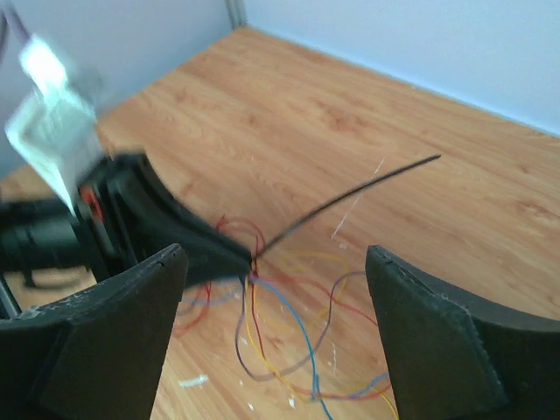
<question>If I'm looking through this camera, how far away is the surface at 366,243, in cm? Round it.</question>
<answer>Its depth is about 45 centimetres.</answer>
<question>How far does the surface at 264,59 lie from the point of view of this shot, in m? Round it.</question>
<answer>It's about 0.75 metres away.</answer>
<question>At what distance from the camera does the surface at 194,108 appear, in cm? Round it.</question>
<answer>Its depth is about 68 centimetres.</answer>
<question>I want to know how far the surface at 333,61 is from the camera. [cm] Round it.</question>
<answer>I'd estimate 71 centimetres.</answer>
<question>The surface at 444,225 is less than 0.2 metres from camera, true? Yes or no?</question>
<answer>No.</answer>
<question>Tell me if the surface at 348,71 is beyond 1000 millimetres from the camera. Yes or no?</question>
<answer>No.</answer>
